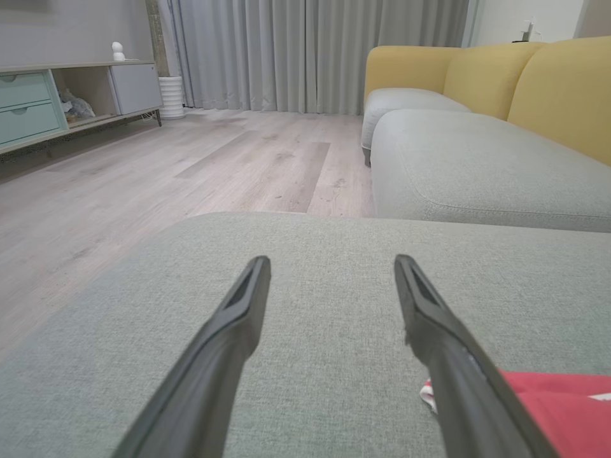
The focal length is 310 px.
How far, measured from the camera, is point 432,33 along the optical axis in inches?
117.62

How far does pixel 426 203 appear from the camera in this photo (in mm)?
552

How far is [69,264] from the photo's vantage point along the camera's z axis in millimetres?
945

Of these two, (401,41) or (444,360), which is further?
(401,41)

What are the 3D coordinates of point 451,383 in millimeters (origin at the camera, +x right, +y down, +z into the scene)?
(34, 36, 67)

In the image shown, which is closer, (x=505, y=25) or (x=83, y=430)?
(x=83, y=430)

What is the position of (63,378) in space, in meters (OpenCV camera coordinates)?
(-0.155, 0.096, 0.202)

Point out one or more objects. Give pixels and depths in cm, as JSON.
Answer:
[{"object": "low TV cabinet", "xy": [20, 115], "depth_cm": 157.1}]

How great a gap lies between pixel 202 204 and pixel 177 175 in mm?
418

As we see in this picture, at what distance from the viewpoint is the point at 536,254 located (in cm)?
29.6

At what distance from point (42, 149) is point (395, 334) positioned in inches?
103.00

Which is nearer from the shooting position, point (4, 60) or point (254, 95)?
point (4, 60)

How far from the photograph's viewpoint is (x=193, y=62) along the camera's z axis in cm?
341.2

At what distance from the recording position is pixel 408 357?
0.635ft

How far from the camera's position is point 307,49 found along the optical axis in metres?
3.202

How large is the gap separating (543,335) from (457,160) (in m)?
0.534

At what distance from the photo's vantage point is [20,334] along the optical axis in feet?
2.313

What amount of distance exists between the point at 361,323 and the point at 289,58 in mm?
3554
